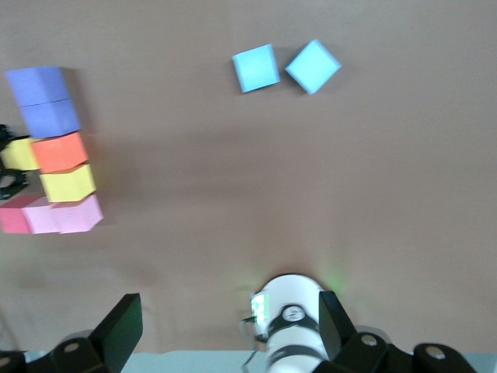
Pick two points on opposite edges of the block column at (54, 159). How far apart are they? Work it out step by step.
Actual size ≈ 32.1 cm
Endpoints: (34, 67), (70, 232)
Size in pixels = √((70 − 34)² + (232 − 67)²) = 169 px
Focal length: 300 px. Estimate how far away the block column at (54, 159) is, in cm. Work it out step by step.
Depth = focal length × actual size ÷ size in pixels = 300 × 32.1 ÷ 169 = 57.0 cm
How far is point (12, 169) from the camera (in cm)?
57.0
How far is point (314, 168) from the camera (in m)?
0.60
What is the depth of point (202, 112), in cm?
57.7
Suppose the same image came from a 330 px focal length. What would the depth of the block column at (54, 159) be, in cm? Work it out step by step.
Depth = focal length × actual size ÷ size in pixels = 330 × 32.1 ÷ 169 = 62.7 cm
